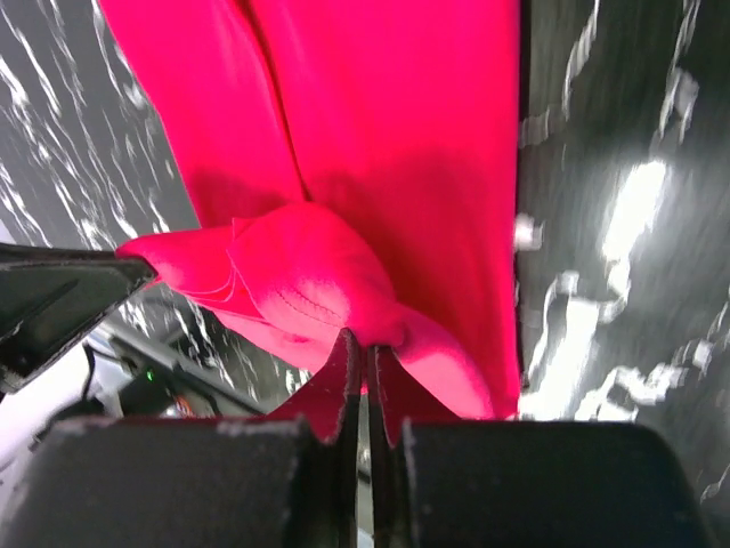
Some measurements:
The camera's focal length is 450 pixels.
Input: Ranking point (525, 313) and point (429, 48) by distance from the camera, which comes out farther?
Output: point (525, 313)
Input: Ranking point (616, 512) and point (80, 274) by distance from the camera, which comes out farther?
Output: point (80, 274)
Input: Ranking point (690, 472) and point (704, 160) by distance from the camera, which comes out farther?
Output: point (690, 472)
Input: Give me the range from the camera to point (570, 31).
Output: 5.5 inches
